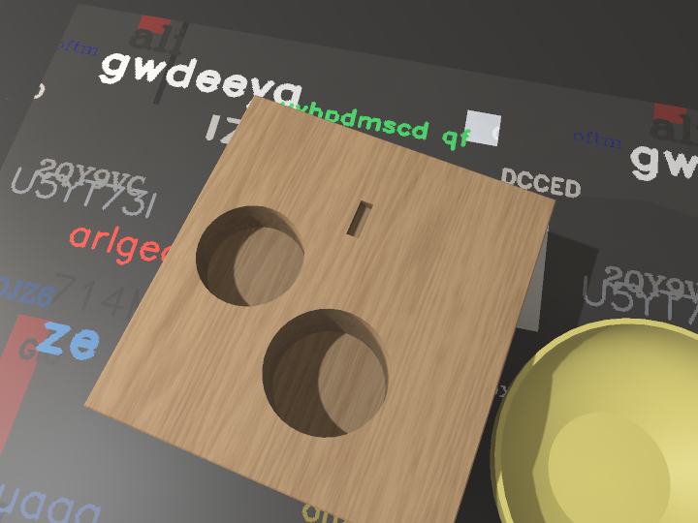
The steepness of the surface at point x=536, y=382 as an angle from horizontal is 50 deg.
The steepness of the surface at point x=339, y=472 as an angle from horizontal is 0 deg.
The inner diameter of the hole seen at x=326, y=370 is 5 cm.
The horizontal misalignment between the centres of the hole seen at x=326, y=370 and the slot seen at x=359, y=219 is 6 cm.
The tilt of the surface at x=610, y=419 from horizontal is 0 deg.
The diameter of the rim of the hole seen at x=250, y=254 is 4 cm.
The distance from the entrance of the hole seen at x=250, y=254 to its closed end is 2 cm.
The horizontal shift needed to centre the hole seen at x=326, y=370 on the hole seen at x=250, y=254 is 5 cm.
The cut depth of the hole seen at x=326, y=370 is 3 cm.
